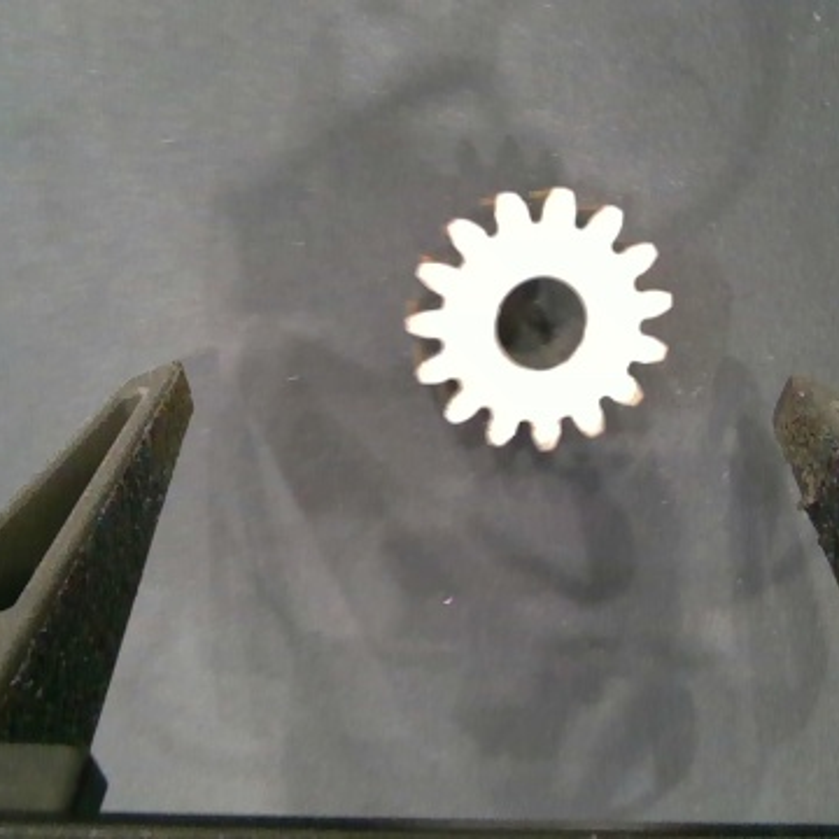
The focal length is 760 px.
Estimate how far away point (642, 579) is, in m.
0.16
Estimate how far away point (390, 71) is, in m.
0.13
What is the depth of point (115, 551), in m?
0.10
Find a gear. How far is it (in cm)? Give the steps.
Position in the image: (551, 248)
Edge pixels: (524, 420), (556, 189)
Apparent size = sqrt((556 - 524)^2 + (420 - 189)^2) = 233 px
Real size ≈ 3.5 cm
Distance = focal length * real size / apparent size = 760 * 3.5 / 233 = 11.4 cm
